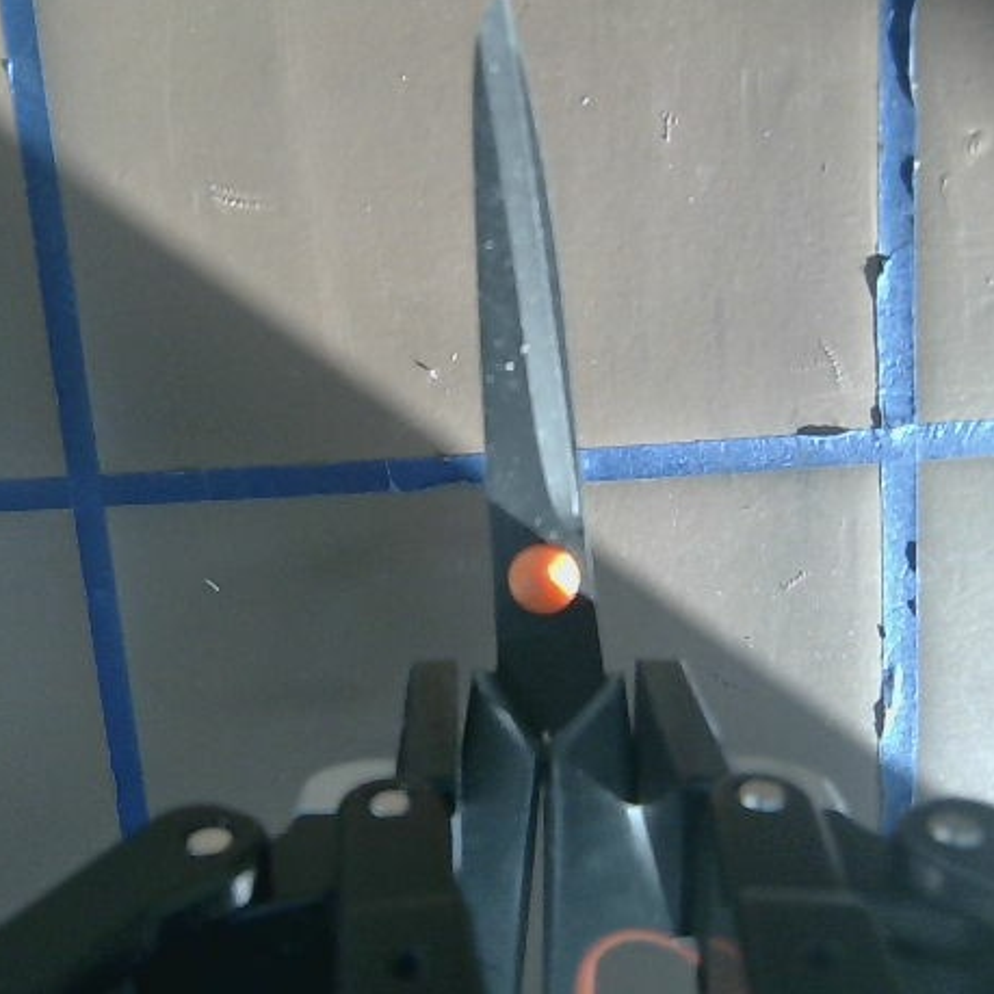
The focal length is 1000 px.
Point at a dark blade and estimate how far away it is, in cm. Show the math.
Pixel: (551, 652)
Opposite edges: (481, 364), (563, 358)
Apparent size = √((563 − 481)² + (364 − 358)²) = 82 px
Real size ≈ 1.2 cm
Distance from the camera = focal length × real size / apparent size = 1000 × 1.2 / 82 = 14.6 cm
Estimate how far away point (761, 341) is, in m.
0.273
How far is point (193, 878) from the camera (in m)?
0.098
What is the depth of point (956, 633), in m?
0.281
